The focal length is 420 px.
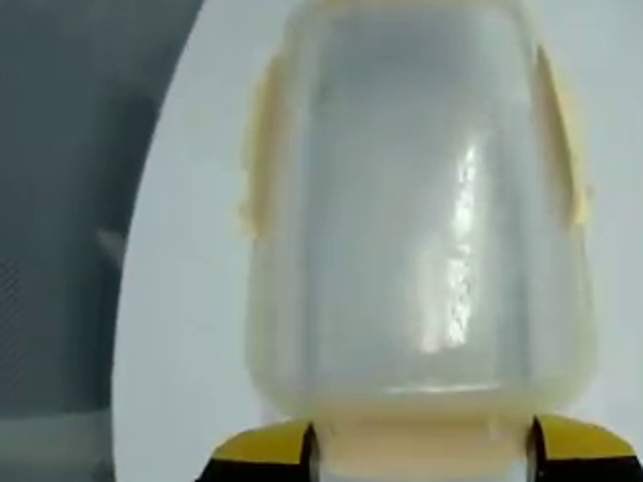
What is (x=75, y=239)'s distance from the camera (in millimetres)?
247

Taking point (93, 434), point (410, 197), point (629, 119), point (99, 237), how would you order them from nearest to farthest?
point (410, 197), point (629, 119), point (93, 434), point (99, 237)

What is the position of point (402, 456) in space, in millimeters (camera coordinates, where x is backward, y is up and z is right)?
(-117, -66, 22)

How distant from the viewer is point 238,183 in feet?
0.804

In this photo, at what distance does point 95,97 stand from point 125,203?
78mm

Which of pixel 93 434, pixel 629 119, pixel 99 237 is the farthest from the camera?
pixel 99 237

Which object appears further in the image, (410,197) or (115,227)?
(115,227)

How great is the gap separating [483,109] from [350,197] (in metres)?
0.073

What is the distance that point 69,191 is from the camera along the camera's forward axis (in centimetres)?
24.4

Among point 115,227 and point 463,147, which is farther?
point 115,227

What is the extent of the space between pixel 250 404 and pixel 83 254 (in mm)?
147

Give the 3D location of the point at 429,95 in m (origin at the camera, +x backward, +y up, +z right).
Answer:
(-0.184, 0.068, 0.048)

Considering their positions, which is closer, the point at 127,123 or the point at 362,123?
the point at 362,123

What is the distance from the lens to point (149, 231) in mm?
249

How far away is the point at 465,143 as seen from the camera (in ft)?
0.571

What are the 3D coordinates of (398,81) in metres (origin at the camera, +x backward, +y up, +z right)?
(-0.190, 0.076, 0.035)

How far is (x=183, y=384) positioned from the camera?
219 millimetres

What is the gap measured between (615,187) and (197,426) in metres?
0.267

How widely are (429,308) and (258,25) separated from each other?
0.787ft

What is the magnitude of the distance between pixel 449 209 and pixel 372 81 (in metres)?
0.075

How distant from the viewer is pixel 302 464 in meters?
0.088

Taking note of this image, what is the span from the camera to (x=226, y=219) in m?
0.240

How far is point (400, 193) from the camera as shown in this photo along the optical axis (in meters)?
0.174
